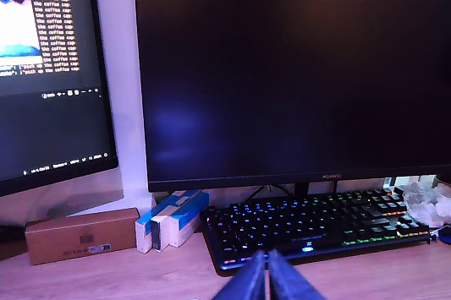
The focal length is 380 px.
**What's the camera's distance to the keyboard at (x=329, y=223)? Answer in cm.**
Roughly 60.2 cm from the viewpoint.

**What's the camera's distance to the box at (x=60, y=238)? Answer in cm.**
Roughly 51.8 cm from the viewpoint.

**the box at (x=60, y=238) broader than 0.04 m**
yes

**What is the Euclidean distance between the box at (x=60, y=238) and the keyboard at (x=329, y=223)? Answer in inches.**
About 15.4 in, straight-line.

